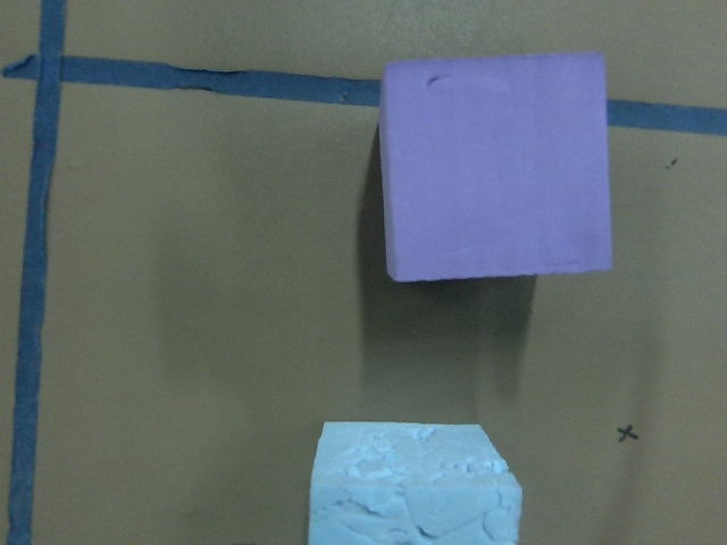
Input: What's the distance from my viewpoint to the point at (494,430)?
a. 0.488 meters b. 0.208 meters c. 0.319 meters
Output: b.
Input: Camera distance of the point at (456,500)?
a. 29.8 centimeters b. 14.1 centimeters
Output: b.
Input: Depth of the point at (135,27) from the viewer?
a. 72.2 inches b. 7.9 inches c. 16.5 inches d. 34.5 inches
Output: b.
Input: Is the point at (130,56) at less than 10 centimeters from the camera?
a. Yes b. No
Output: b.
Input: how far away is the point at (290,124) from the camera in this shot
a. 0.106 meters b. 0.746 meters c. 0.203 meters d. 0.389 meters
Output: c.
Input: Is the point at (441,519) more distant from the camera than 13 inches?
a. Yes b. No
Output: b.
